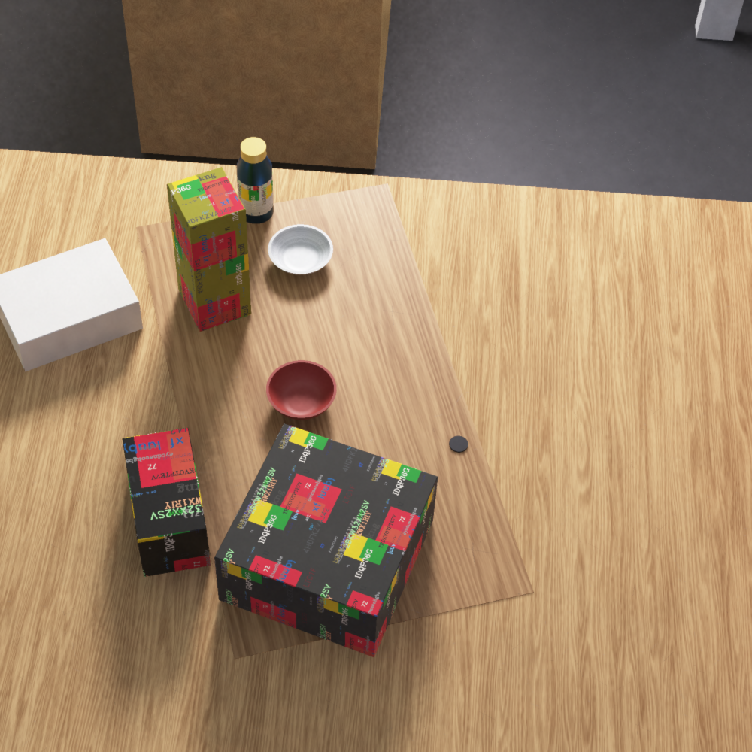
The estimated depth of the coin near (458, 444) from the camera is 1.74 metres.
The distance from the camera to point (332, 362) comes out to 1.80 metres.
Comparing point (552, 250) with point (337, 643), the nearer to the camera is point (337, 643).
The straight-line distance between the coin near (458, 444) and point (104, 94) is 1.70 metres.
The range from the camera to the bowl near (301, 389) is 1.77 metres.
Of point (104, 94) and the box near (326, 539), nearest the camera position is the box near (326, 539).
Measured point to point, point (79, 310) and the bowl near (301, 389) are 0.26 metres apart.
